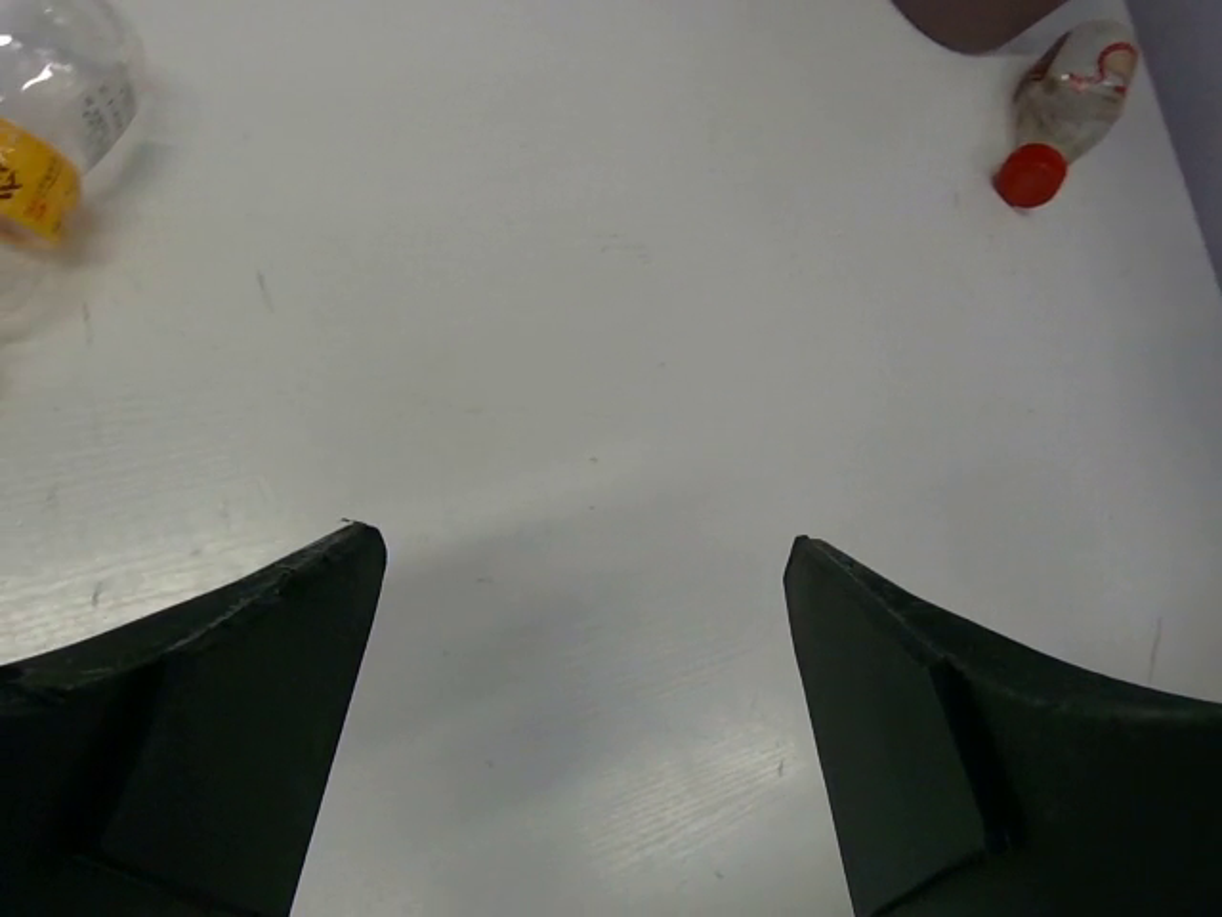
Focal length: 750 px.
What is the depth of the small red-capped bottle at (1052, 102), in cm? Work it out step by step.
Actual span ≈ 6.8 cm
Edge pixels: (1023, 78), (1097, 140)
Apparent span = sqrt((1097 - 1023)^2 + (140 - 78)^2) = 97 px
Depth = focal length * actual span / apparent span = 750 * 6.8 / 97 = 52.6 cm
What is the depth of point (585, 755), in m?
0.331
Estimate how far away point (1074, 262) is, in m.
0.544
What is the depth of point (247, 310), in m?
0.305
